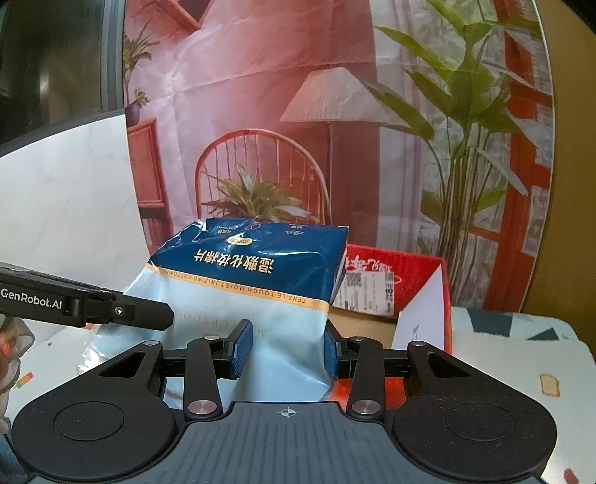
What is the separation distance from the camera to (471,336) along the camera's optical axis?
0.375m

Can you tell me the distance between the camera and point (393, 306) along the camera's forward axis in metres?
0.416

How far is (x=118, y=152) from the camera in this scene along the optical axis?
3.192ft

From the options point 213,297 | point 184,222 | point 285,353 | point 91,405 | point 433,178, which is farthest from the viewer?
point 184,222

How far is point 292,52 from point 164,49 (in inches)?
17.70

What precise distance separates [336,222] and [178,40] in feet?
2.348

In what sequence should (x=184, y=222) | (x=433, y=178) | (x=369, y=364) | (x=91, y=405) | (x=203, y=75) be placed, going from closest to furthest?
(x=91, y=405) → (x=369, y=364) → (x=433, y=178) → (x=203, y=75) → (x=184, y=222)

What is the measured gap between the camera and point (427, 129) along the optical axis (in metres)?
0.456

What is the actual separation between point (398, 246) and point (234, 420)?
60.8 centimetres

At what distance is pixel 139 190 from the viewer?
90.0 centimetres

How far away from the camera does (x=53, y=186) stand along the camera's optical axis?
0.856 m

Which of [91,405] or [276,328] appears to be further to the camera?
[276,328]

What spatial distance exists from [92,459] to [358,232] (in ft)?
2.095

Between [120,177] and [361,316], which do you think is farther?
[120,177]

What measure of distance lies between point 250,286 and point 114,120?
120.7 centimetres

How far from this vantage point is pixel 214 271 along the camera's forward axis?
0.166 metres

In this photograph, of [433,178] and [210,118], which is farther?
[210,118]

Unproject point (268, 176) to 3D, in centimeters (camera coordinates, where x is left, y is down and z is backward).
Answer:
(4.3, -20.7, -66.4)

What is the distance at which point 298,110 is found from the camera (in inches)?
21.98

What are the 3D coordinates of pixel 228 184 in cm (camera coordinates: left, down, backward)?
(15.6, -20.5, -72.7)

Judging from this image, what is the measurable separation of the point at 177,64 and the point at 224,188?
16.67 inches

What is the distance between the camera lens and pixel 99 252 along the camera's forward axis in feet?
3.505

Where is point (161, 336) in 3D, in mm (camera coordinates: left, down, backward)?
(78, 48, -159)
